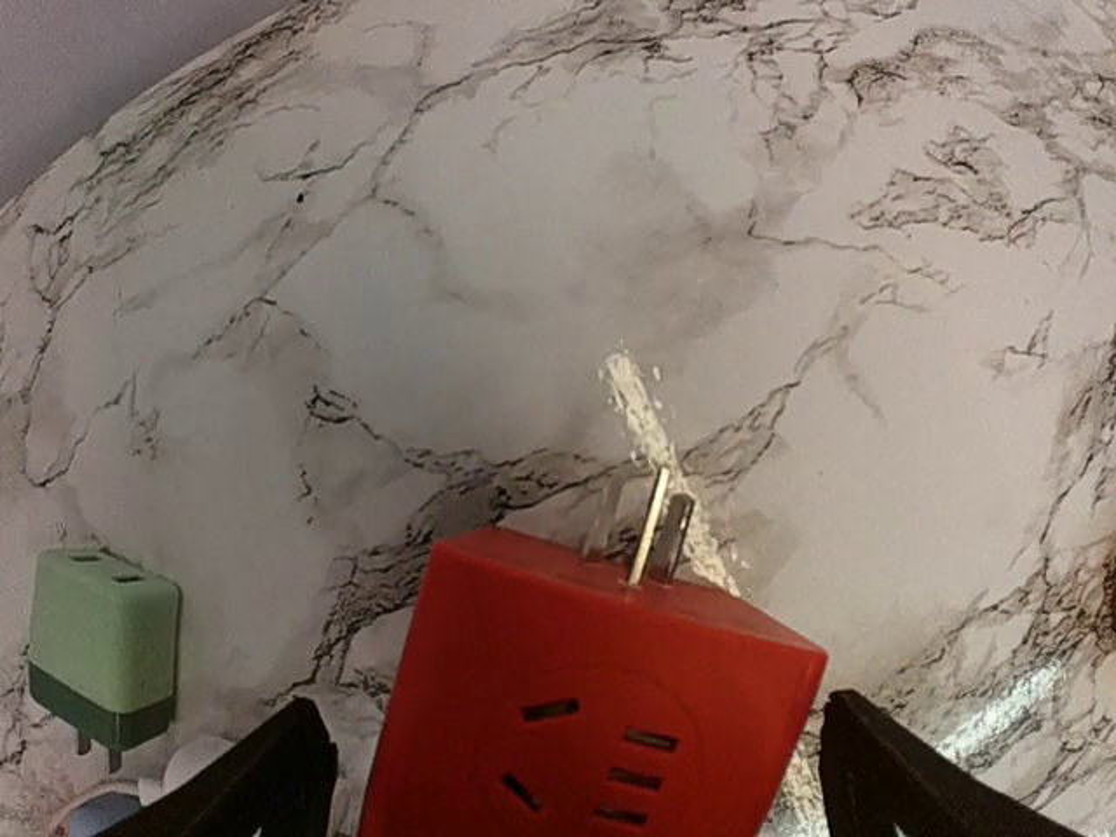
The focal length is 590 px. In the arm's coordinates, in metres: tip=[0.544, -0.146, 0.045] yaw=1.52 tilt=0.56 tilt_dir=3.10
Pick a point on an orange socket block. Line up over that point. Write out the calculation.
Orange socket block: pixel (571, 701)
Spot straight below the gripper: (574, 737)
Offset right in the image ≈ 0.000 m
Offset up in the image ≈ 0.014 m
Image right, in the arm's axes = (cos(yaw), sin(yaw)) = (cos(1.52), sin(1.52)) = (0.051, 0.999)
Image up, in the arm's axes = (-sin(yaw), cos(yaw)) = (-0.999, 0.051)
Move = offset right * image right + offset up * image up = 0.000 * (0.051, 0.999) + 0.014 * (-0.999, 0.051) = (-0.014, 0.001) m
Target = tip + move = (0.544, -0.146) + (-0.014, 0.001) = (0.530, -0.145) m
Distance to move = sqrt((-0.014)^2 + 0.001^2) = 0.014 m
Lined up to begin with (within 0.02 m)? 0.014 < 0.02, so yes
